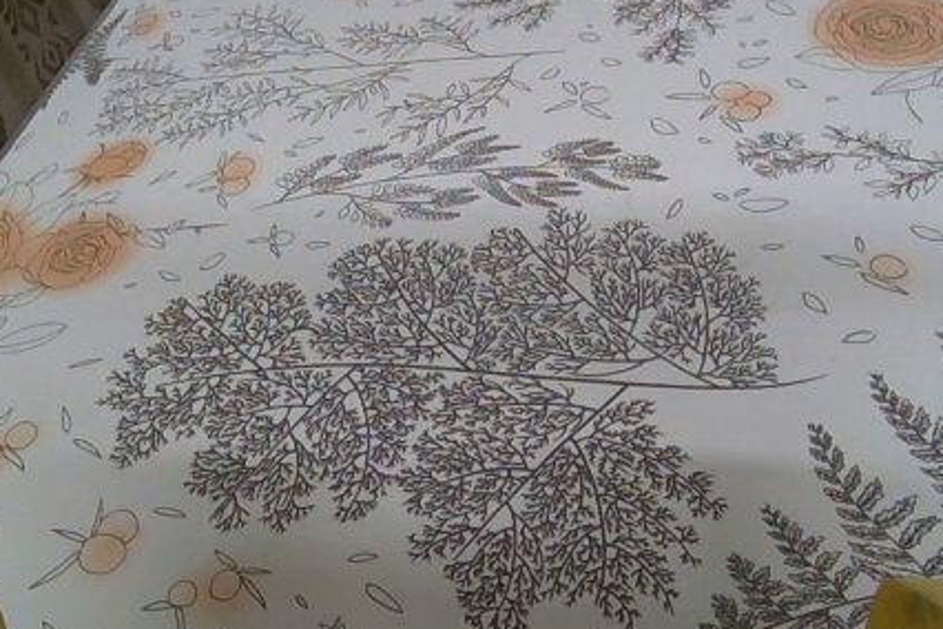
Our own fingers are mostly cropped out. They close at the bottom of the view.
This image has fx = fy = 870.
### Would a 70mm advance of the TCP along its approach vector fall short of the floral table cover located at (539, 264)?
Yes.

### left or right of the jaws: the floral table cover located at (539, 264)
Right.

